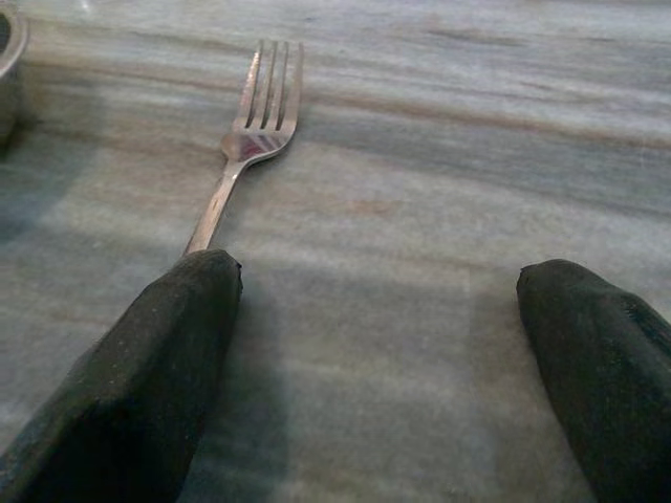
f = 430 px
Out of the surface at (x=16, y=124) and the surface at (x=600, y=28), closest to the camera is the surface at (x=16, y=124).
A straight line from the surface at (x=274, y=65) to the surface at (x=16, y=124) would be 10 centimeters long.
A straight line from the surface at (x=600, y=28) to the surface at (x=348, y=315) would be 19 centimeters long.
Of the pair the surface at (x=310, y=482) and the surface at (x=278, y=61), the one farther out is the surface at (x=278, y=61).
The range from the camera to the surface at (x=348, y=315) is 10 centimeters.
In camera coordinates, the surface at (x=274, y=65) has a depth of 18 centimeters.
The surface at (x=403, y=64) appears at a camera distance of 18 centimeters.
